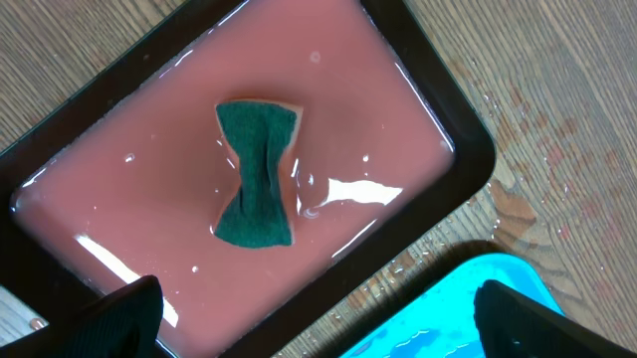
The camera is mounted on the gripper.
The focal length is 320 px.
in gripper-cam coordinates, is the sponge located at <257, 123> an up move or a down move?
Head up to aim at the sponge.

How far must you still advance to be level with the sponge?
The sponge: 110 mm.

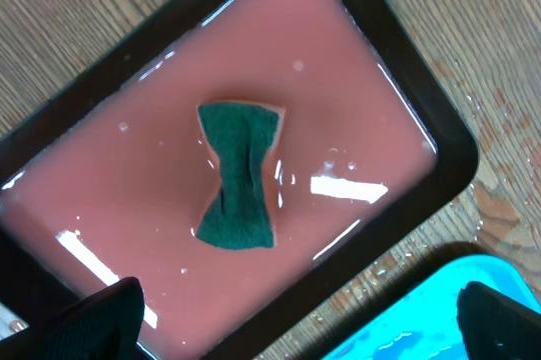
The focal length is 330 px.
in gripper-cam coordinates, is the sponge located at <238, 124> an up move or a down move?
Head up to aim at the sponge.

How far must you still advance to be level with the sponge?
The sponge: 110 mm.

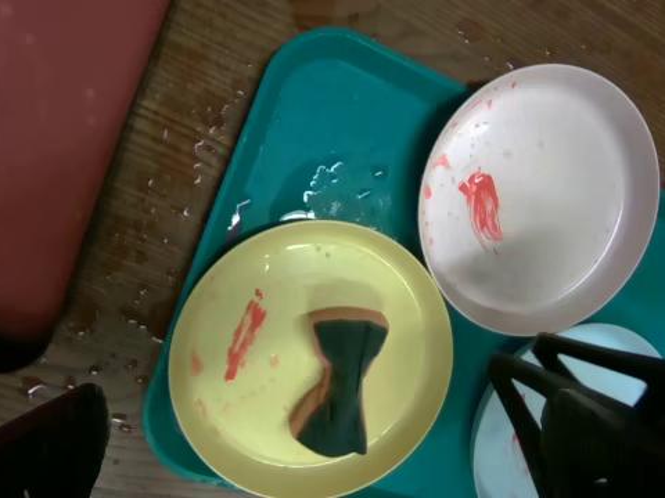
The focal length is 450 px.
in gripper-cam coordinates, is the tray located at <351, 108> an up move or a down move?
Head up to aim at the tray located at <351, 108>.

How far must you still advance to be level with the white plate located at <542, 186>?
The white plate located at <542, 186>: 245 mm.

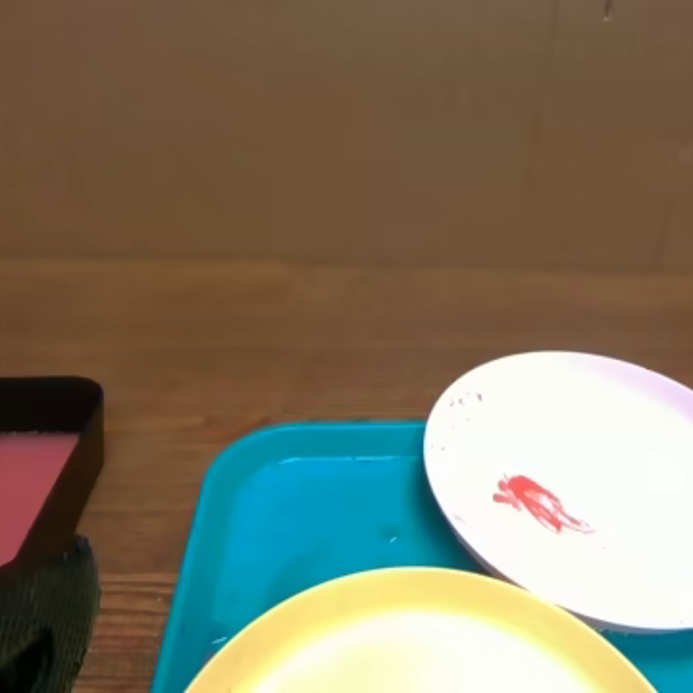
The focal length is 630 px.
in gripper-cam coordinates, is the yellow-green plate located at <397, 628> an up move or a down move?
Head down to aim at the yellow-green plate located at <397, 628>.

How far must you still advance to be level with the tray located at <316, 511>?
The tray located at <316, 511>: 182 mm.

